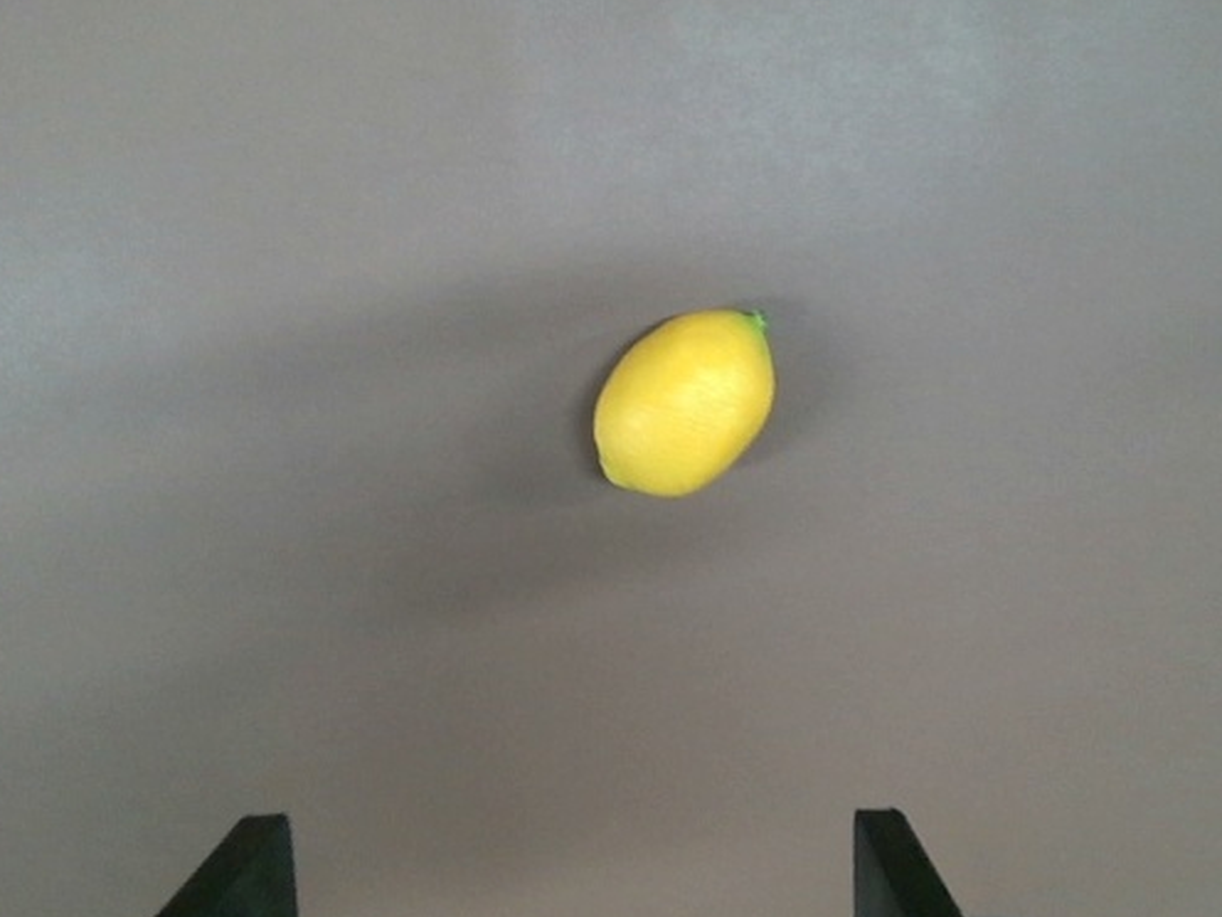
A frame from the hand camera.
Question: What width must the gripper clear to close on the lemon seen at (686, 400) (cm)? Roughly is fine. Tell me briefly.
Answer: Close to 7 centimetres.

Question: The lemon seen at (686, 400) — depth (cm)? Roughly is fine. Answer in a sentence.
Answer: Its depth is about 37 centimetres.

